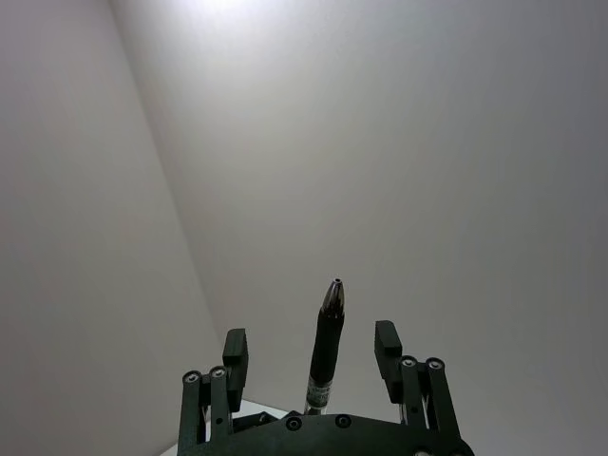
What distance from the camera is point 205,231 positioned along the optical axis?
2.938 feet

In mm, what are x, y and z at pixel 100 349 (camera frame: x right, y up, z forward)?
(-412, -247, 757)

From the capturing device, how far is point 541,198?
0.418 m

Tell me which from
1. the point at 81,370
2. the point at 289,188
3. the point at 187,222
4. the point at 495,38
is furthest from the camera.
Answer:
the point at 187,222

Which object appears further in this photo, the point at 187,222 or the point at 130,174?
the point at 187,222

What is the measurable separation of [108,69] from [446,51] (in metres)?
0.709

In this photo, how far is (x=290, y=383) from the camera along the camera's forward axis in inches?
32.92

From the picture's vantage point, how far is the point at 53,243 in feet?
2.318

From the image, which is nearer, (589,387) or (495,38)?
(495,38)

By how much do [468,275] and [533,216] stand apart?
4.43 inches

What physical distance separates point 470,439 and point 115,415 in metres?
0.681

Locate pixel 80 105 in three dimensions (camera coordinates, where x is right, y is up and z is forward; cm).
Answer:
(-45.3, 25.0, 75.7)

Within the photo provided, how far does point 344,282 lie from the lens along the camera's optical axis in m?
0.650

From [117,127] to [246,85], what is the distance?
0.341m

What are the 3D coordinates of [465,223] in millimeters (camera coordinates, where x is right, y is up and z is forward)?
(212, 6, 485)

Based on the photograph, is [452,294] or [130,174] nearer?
[452,294]

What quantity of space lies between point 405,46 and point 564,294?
1.165ft

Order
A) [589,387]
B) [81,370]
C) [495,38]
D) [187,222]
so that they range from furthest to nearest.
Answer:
[187,222], [81,370], [589,387], [495,38]

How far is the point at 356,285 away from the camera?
2.079ft

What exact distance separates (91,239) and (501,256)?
73.8 cm

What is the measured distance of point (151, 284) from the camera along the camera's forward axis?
2.783ft

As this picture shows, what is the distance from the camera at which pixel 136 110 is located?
84.6 centimetres

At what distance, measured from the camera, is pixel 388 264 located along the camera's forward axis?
58.0cm
